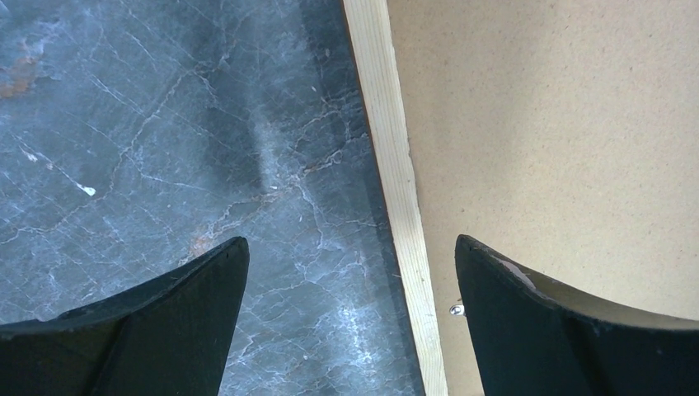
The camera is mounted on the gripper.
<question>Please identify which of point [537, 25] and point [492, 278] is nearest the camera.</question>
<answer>Point [492, 278]</answer>
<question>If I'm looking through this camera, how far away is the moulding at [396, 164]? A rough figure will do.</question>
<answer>~0.16 m</answer>
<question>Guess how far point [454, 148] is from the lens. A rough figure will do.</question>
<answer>~0.17 m</answer>
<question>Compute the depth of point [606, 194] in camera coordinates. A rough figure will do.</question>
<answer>~0.19 m</answer>
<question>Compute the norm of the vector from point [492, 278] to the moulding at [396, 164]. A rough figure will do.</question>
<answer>~0.07 m</answer>
